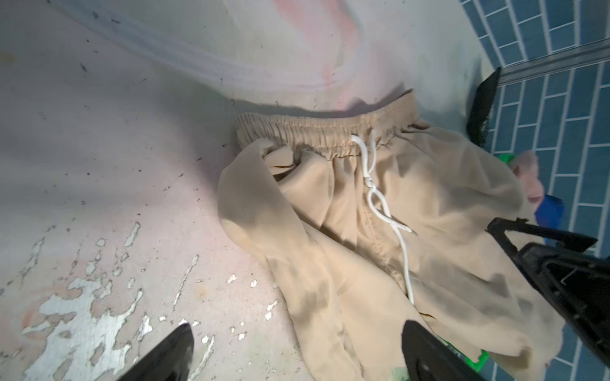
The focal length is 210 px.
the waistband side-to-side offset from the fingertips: 3.0cm to the right
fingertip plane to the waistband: 17.5cm
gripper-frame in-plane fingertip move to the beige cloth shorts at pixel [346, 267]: 5.5cm to the right / 7.0cm down
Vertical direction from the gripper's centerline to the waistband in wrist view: Up
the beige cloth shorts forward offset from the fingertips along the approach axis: 11.6cm
